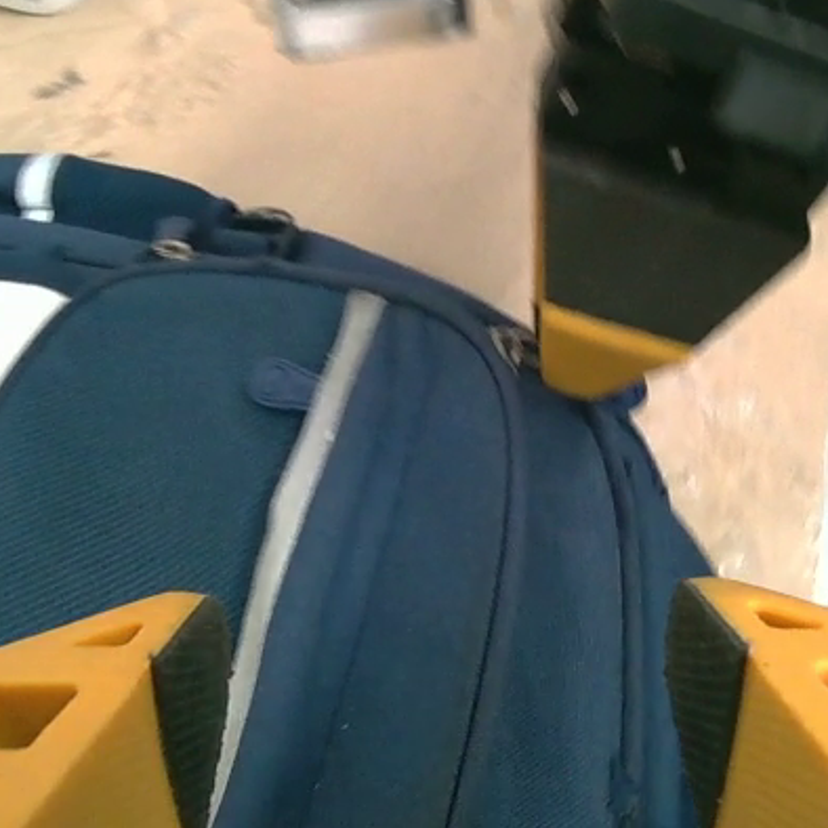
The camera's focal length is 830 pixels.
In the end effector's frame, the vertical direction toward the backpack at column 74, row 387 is down.
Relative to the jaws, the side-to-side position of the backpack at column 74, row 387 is 11 centimeters to the left.
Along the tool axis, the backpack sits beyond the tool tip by 14 centimeters.
